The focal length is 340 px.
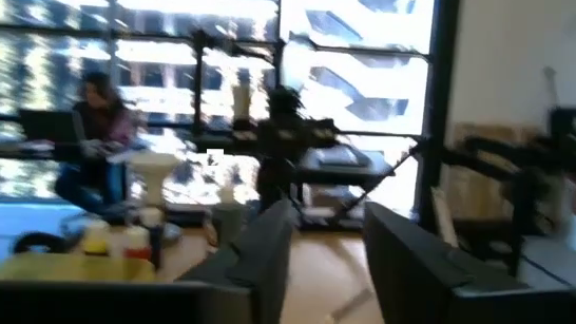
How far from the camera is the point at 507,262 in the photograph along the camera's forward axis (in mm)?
789

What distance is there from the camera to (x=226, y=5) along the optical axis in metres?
2.835

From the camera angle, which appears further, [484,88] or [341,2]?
[484,88]

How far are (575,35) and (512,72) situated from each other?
0.520 metres

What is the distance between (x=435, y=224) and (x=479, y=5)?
8.689 feet

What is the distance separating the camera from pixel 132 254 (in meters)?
0.466

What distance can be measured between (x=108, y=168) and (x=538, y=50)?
134.25 inches

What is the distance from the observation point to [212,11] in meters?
2.861

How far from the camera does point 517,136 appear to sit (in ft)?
9.655

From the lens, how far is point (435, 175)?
2.500 ft

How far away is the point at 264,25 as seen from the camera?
2861 millimetres

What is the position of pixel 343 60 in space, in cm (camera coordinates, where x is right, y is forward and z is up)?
(42.5, 259.7, 77.7)

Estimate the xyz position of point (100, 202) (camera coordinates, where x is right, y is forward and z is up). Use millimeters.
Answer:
(-1402, 2574, -300)

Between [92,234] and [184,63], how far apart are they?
2.797 metres

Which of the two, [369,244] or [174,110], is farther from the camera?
[174,110]

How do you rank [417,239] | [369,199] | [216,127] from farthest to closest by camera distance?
[216,127] → [369,199] → [417,239]

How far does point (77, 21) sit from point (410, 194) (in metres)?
3.200

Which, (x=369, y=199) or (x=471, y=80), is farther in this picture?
(x=471, y=80)

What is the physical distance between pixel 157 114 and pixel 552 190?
115.99 inches

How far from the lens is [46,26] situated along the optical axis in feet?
9.536

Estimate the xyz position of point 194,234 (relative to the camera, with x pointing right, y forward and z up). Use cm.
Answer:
(-19.7, 72.6, -15.3)

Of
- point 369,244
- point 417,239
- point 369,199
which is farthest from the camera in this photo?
point 369,199

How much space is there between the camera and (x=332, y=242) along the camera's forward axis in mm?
729
